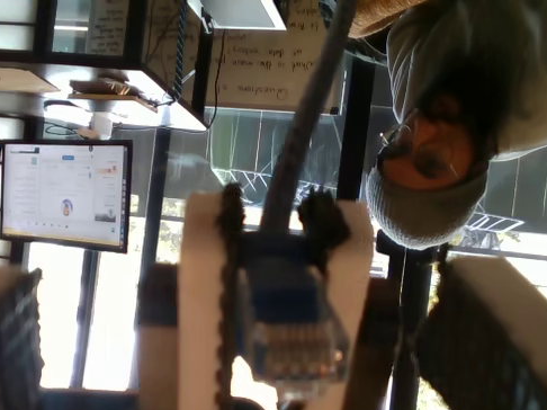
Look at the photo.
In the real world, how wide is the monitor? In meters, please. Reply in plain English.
About 0.32 meters across.
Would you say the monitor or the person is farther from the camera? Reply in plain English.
It would be the monitor.
